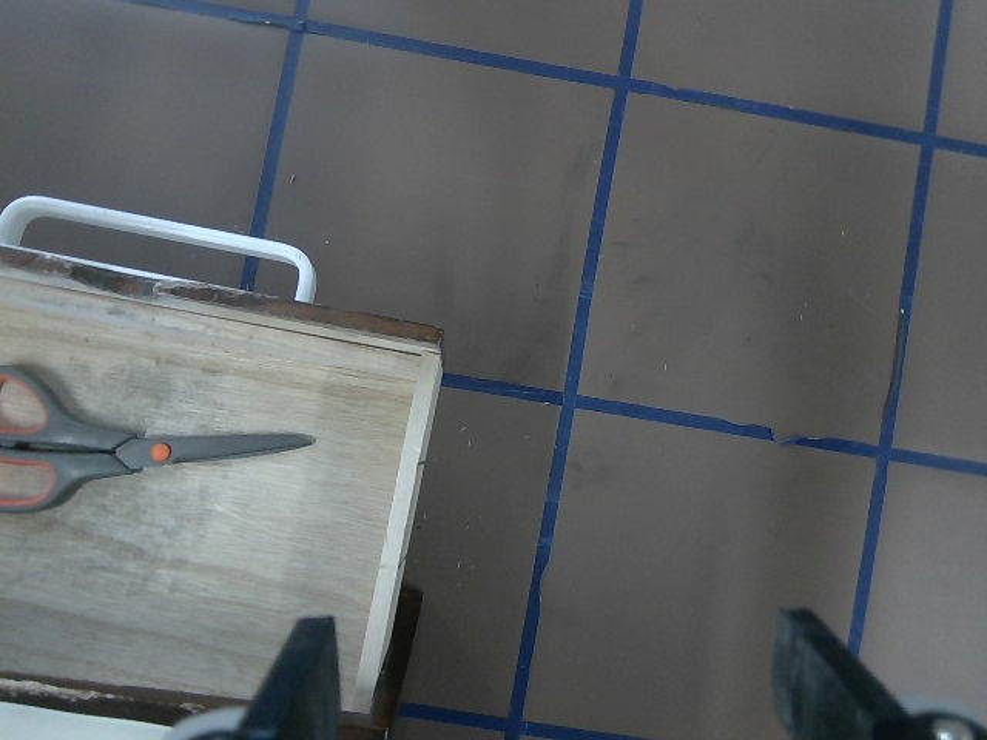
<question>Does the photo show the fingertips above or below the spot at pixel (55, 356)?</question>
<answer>below</answer>
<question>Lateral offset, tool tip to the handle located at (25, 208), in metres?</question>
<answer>left by 0.260 m</answer>
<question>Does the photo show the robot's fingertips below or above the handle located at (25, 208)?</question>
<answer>below</answer>
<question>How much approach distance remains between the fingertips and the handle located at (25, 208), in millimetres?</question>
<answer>222 mm</answer>
